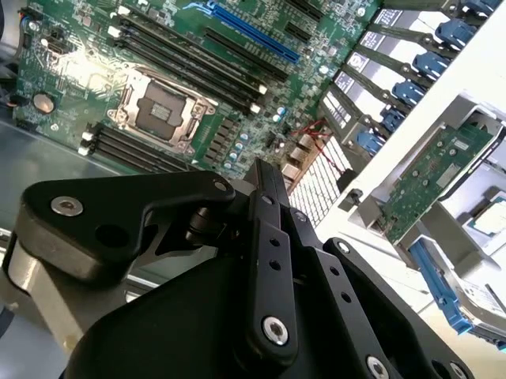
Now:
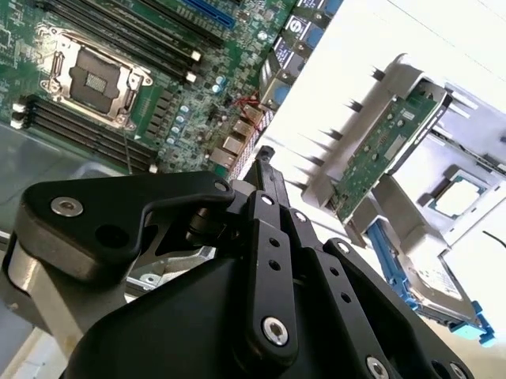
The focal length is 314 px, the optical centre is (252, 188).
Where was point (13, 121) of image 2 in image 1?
[80, 149]
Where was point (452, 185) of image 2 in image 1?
[492, 205]
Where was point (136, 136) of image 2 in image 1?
[193, 161]
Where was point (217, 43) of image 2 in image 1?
[281, 77]
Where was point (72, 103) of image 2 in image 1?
[136, 131]
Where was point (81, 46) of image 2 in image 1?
[151, 79]
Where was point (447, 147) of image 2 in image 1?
[490, 171]
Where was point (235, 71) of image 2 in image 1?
[294, 101]
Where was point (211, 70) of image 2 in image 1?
[272, 101]
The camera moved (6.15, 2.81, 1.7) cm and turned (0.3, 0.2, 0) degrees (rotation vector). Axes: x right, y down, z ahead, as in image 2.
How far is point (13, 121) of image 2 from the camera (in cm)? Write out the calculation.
In image 1: (80, 149)
Lens distortion: small
With the camera's turn undone = (80, 149) rotated by (-0.3, -0.2, 0) degrees = (79, 151)
Disparity in x = 79 - 13 = 66 px
Pixels from centre = 79 - 252 = -173 px
Depth = (focal length * move right - pixels from centre * move ahead) / disparity = (314 * 6.15 - (-173) * 1.7) / 66 = (1931.1 - (-294.1)) / 66 = 2225.2 / 66 = 33.7 cm
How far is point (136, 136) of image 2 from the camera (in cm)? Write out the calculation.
In image 1: (193, 161)
Lens distortion: small
With the camera's turn undone = (193, 161) rotated by (-0.3, -0.2, 0) degrees = (192, 163)
Disparity in x = 192 - 136 = 56 px
Pixels from centre = 192 - 252 = -60 px
Depth = (focal length * move right - pixels from centre * move ahead) / disparity = (314 * 6.15 - (-60) * 1.7) / 56 = (1931.1 - (-102)) / 56 = 2033.1 / 56 = 36.3 cm
